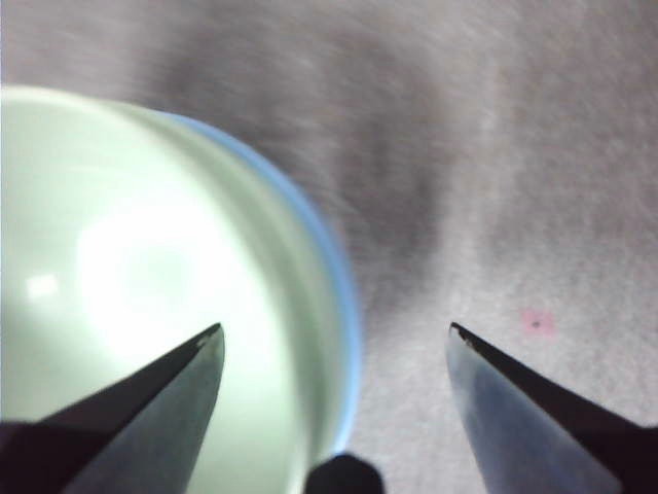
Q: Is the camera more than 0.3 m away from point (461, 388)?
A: No
